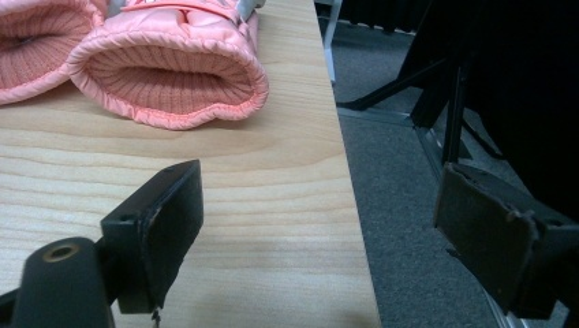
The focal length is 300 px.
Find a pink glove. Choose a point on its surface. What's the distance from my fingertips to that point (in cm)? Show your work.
Where the fingertips would meet: at (312, 181), depth ≈ 11.2 cm
Pink glove: at (165, 64), depth ≈ 15.2 cm
Forward = object depth - fingertip depth = 15.2 - 11.2 = 4.0 cm
Right of the fingertips ≈ -7.2 cm
Down from the fingertips ≈ -5.7 cm
Straight-line distance = √(forward² + right² + down²) = √(4.0² + (-7.2)² + (-5.7)²) = 10.0 cm
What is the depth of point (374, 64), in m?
1.692
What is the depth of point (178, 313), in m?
0.107
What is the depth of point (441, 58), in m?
1.165
